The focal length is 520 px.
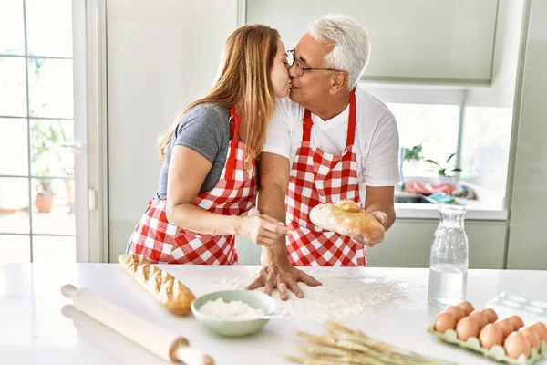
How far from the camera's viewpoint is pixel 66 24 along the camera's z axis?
2.48 metres

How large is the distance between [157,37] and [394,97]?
51.9 inches

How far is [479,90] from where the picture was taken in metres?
2.82

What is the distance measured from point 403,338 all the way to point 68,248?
6.69ft

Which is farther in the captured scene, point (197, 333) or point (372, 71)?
point (372, 71)

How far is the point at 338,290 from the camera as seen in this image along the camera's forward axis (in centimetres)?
131

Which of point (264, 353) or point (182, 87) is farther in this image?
point (182, 87)

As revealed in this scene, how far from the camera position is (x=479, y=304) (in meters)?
1.25

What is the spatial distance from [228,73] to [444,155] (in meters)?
1.93

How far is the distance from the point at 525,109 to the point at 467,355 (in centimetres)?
189

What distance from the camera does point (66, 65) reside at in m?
2.50

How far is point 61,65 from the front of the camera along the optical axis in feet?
8.18

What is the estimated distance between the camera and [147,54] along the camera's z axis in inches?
92.1

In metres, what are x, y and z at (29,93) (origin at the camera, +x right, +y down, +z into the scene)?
(-1.17, -0.43, 2.51)

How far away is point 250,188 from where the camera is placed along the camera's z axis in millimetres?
1621

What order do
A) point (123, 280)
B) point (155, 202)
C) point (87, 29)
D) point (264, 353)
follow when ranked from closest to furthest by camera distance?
point (264, 353) → point (123, 280) → point (155, 202) → point (87, 29)

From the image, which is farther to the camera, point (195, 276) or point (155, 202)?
point (155, 202)

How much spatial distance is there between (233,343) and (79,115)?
1687 mm

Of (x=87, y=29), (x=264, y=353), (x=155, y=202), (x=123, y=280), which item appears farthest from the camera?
(x=87, y=29)

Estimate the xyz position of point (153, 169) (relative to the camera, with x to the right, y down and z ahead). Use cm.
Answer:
(-55, -6, 242)

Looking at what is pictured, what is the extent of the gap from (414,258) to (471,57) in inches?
41.3

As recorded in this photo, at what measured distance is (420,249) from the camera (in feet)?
8.39

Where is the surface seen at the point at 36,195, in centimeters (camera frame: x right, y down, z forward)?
(-118, 7, 260)
